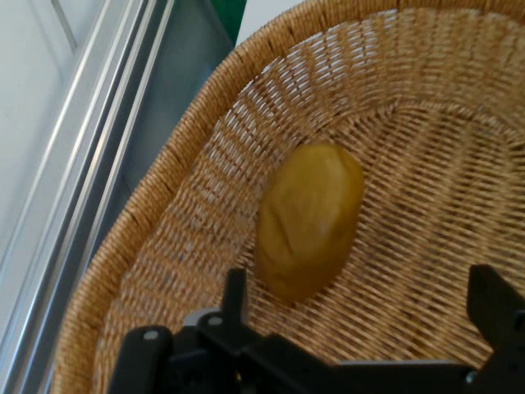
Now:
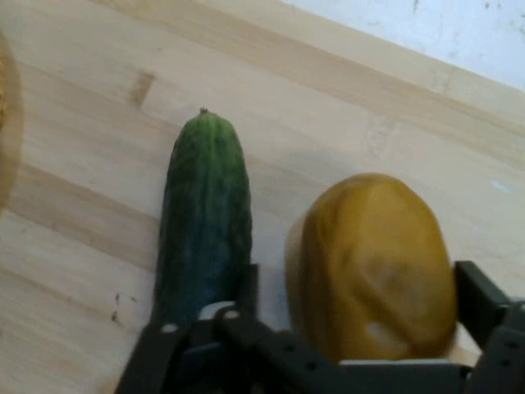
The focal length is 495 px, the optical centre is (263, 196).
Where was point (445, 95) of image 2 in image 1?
out of view
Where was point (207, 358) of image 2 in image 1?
moved
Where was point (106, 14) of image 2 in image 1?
out of view
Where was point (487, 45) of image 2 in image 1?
out of view
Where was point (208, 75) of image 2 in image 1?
out of view
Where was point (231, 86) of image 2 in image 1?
out of view
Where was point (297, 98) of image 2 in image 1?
out of view
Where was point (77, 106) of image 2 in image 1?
out of view
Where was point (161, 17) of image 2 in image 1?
out of view
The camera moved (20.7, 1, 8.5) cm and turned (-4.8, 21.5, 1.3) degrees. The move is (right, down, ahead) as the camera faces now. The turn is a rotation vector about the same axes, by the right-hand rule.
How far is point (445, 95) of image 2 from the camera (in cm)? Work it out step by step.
Same point in image 1: out of view, so can't triangulate
Depth by eye ≈ 27.3 cm
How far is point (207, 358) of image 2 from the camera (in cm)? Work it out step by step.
Same point in image 1: it moved, so can't triangulate
Depth by eye ≈ 12.7 cm
